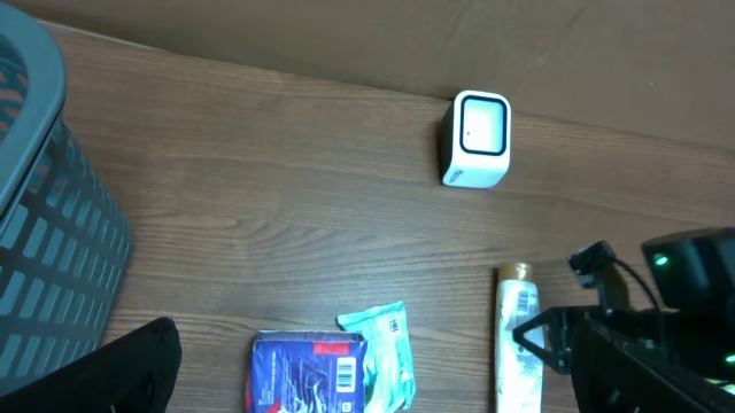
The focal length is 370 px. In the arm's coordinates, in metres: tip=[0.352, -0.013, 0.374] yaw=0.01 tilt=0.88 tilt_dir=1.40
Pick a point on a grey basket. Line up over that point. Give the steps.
Grey basket: pixel (64, 228)
Spot straight below the gripper: (298, 360)
Error right in the picture ≈ -0.192 m
Error up in the picture ≈ 0.089 m
Picture right, in the arm's axes = (cos(yaw), sin(yaw)) = (cos(0.01), sin(0.01)) = (1.000, 0.010)
Picture up, in the arm's axes = (-sin(yaw), cos(yaw)) = (-0.010, 1.000)
Move = error right × picture right + error up × picture up = -0.192 × (1.000, 0.010) + 0.089 × (-0.010, 1.000) = (-0.193, 0.087) m
Target = tip + move = (0.352, -0.013) + (-0.193, 0.087) = (0.159, 0.074) m
Distance to move = √((-0.193)² + 0.087²) = 0.212 m
Lined up before moving (within 0.02 m)? 0.212 ≥ 0.02, so no
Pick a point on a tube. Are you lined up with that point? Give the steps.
Tube: pixel (519, 366)
Spot straight below the gripper: (298, 360)
Error right in the picture ≈ 0.268 m
Error up in the picture ≈ -0.004 m
Picture right, in the arm's axes = (cos(yaw), sin(yaw)) = (cos(0.01), sin(0.01)) = (1.000, 0.010)
Picture up, in the arm's axes = (-sin(yaw), cos(yaw)) = (-0.010, 1.000)
Move = error right × picture right + error up × picture up = 0.268 × (1.000, 0.010) + (-0.004) × (-0.010, 1.000) = (0.268, -0.001) m
Target = tip + move = (0.352, -0.013) + (0.268, -0.001) = (0.620, -0.014) m
Distance to move = √(0.268² + (-0.001)²) = 0.268 m
Lined up (within 0.02 m)? 0.268 ≥ 0.02, so no
